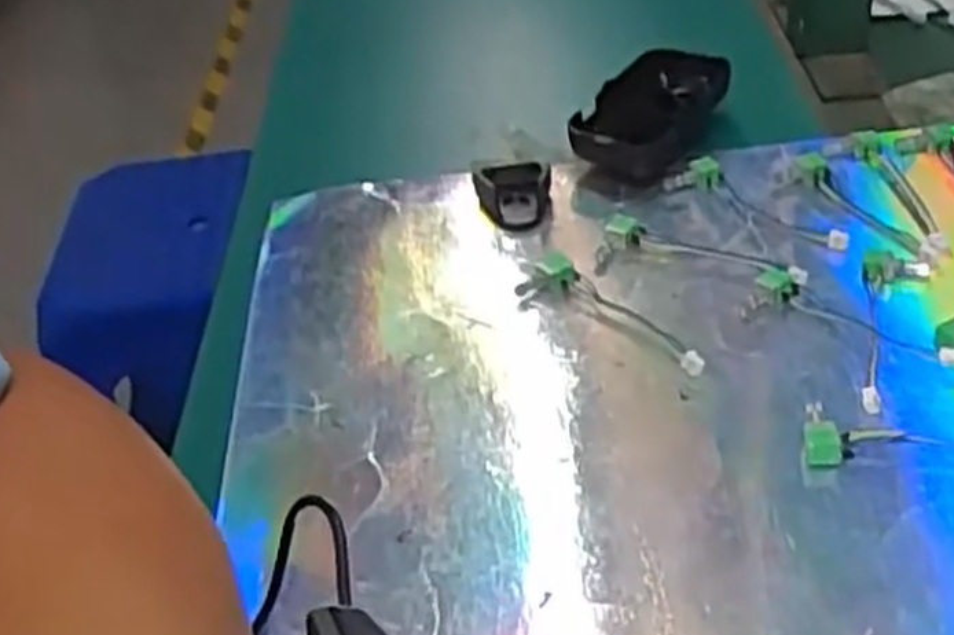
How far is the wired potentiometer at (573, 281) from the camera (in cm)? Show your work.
Edge pixels: (518, 283), (706, 365)
Physical size ≈ 8.5 cm
Size in pixels = √((706 − 518)² + (365 − 283)²) = 205 px
Focal length ≈ 1100 px
Depth = focal length × physical size ÷ size in pixels = 1100 × 8.5 ÷ 205 = 45.6 cm
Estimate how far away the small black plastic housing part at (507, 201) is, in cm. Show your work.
Edge pixels: (472, 178), (551, 178)
Physical size ≈ 3.8 cm
Size in pixels = 551 − 472 = 79 px
Depth = focal length × physical size ÷ size in pixels = 1100 × 3.8 ÷ 79 = 52.9 cm
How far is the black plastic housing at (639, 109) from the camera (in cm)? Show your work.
Edge pixels: (601, 171), (720, 56)
Physical size ≈ 8.7 cm
Size in pixels = √((720 − 601)² + (171 − 56)²) = 165 px
Depth = focal length × physical size ÷ size in pixels = 1100 × 8.7 ÷ 165 = 58.0 cm
